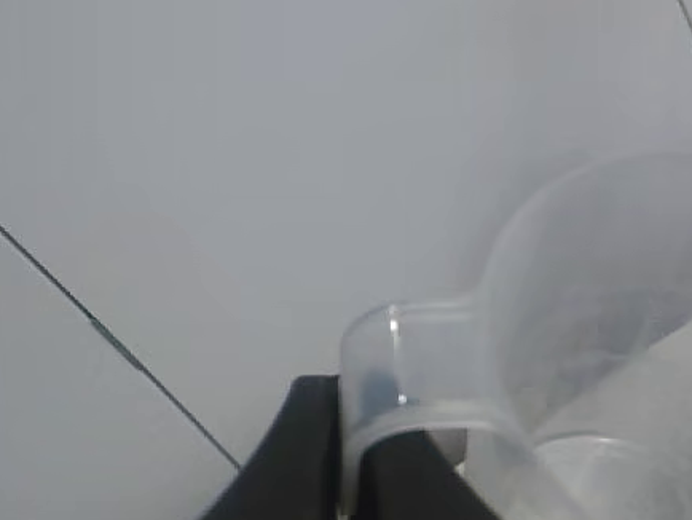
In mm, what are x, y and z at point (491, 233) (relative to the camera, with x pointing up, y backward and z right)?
(17, -536, 95)

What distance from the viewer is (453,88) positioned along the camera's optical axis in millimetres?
486

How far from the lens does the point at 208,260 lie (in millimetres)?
503

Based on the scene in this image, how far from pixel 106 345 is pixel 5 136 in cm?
14.1

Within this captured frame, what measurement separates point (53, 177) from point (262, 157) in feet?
0.38

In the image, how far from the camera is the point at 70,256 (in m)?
0.48

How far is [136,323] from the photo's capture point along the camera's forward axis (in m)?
0.51

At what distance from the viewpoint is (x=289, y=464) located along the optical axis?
3.66 inches

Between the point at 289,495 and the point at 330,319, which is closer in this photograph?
the point at 289,495

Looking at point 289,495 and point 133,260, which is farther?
point 133,260

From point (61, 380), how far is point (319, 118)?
22.9 centimetres

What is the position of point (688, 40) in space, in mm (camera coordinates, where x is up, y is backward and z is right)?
(135, -505, 210)

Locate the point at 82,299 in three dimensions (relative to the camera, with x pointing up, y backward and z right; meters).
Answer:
(-0.023, -0.496, -0.158)

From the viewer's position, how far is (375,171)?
50.0 cm

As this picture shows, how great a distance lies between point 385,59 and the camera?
18.50 inches

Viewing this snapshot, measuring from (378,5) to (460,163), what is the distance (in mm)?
110

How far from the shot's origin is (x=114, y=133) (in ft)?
1.50

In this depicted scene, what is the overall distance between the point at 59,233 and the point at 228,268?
0.328 feet

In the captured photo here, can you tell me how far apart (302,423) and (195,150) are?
38.7 cm

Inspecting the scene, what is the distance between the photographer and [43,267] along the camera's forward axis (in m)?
0.48

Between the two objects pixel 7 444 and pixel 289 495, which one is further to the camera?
pixel 7 444
